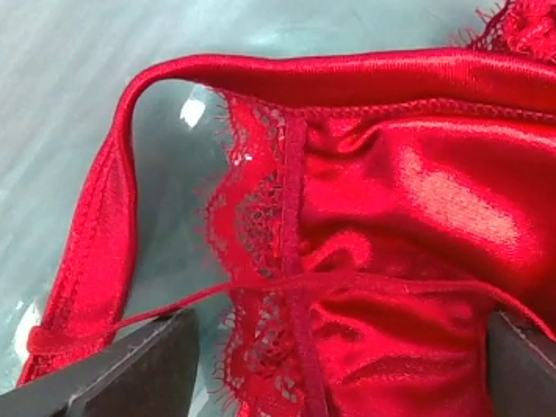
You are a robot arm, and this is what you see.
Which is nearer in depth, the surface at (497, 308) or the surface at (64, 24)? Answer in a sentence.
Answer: It's the surface at (497, 308).
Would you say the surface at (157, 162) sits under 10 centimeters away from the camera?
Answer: no
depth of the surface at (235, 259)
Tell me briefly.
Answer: 14.0 centimeters.
